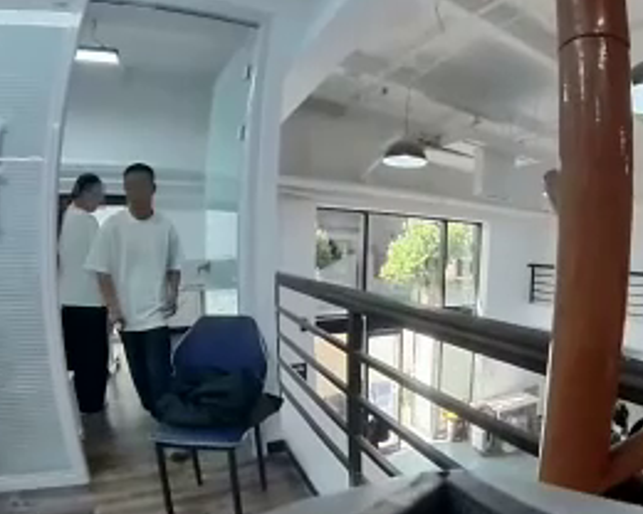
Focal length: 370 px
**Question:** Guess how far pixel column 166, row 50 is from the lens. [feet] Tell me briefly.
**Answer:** It's 7.1 feet away.

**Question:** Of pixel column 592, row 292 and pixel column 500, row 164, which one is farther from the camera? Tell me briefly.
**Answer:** The farther one is pixel column 500, row 164.

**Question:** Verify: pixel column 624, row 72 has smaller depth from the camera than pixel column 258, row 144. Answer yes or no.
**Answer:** Yes.

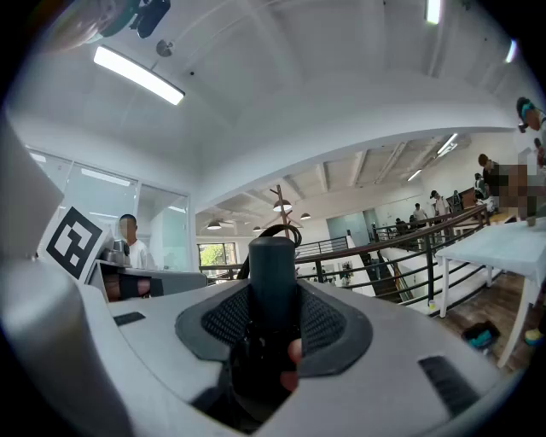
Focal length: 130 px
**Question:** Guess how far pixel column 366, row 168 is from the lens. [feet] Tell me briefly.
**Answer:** It's 15.2 feet away.

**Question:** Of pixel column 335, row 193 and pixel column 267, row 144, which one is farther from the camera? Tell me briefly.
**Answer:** The farther one is pixel column 335, row 193.

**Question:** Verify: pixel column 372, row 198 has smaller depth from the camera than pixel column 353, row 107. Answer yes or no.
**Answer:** No.

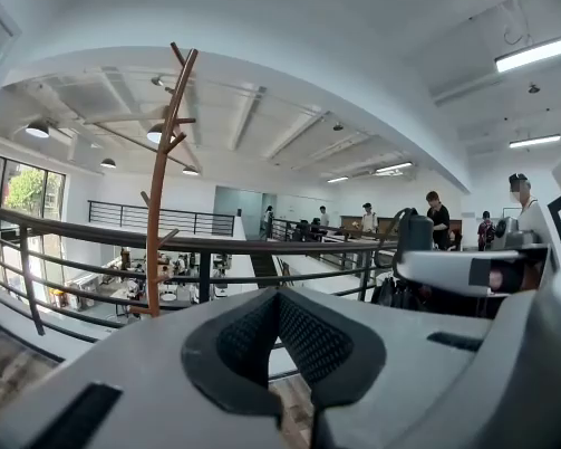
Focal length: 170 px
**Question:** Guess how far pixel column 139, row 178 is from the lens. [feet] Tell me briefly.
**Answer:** It's 17.3 feet away.

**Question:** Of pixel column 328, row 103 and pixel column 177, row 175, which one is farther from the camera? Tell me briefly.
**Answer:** The farther one is pixel column 177, row 175.

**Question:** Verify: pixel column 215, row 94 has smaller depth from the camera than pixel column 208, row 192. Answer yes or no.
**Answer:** Yes.

